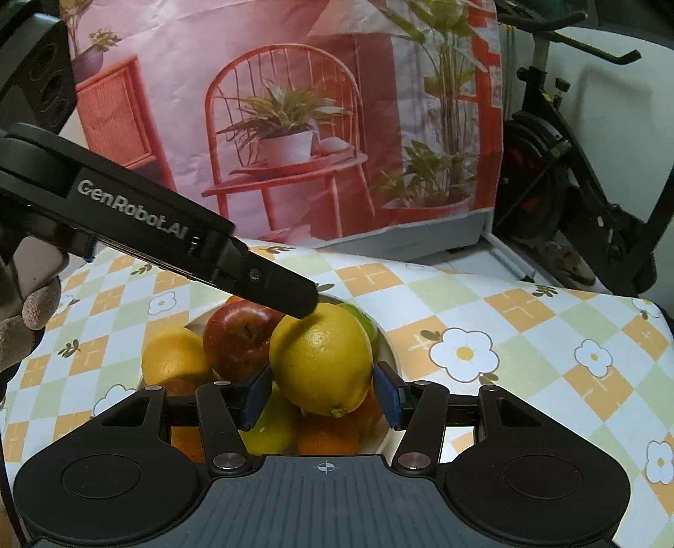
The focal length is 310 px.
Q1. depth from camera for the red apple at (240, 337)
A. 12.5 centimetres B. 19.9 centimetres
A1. B

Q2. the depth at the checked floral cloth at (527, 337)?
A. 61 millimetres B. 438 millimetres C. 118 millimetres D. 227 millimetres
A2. D

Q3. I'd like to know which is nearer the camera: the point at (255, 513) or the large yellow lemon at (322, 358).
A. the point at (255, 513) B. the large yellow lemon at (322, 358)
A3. A

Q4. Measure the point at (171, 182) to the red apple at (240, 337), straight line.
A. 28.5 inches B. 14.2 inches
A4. A

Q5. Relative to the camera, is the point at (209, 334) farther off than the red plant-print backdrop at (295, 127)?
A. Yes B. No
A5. B

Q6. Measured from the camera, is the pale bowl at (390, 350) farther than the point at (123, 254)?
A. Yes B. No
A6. B

